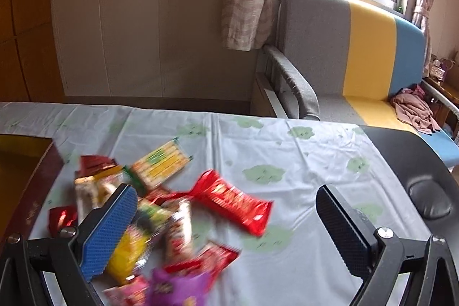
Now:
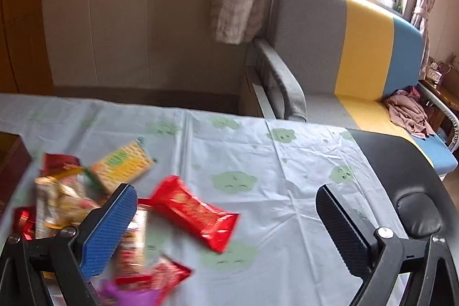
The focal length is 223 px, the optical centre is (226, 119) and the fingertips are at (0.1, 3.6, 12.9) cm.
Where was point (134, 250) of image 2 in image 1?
[183, 238]
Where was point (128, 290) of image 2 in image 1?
[180, 276]
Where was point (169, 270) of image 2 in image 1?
[216, 255]
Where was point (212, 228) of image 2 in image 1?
[250, 214]
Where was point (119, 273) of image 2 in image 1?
[171, 260]
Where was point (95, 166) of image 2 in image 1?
[135, 164]
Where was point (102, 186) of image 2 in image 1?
[142, 183]
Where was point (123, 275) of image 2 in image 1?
[175, 261]
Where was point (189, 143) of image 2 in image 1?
[220, 142]
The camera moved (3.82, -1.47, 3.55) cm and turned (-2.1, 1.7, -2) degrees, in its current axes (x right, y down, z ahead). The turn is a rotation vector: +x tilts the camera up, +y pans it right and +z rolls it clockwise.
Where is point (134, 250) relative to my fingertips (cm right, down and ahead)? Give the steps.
In image 1: (183, 238)
Lens distortion: too large to triangulate
Estimated depth ≈ 19.7 cm
Right of the camera ≈ -9.9 cm
Down from the camera ≈ 14.3 cm
Offset = (right, down, depth) − fingertips = (-9.9, 14.3, 19.7) − (0.1, 3.6, 12.9) = (-10.0, 10.7, 6.8) cm
Between the fingers? no
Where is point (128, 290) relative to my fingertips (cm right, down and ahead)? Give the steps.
In image 1: (180, 276)
Lens distortion: too large to triangulate
Estimated depth ≈ 15.7 cm
Right of the camera ≈ -9.8 cm
Down from the camera ≈ 17.1 cm
Offset = (right, down, depth) − fingertips = (-9.8, 17.1, 15.7) − (0.1, 3.6, 12.9) = (-9.9, 13.5, 2.8) cm
Between the fingers? no
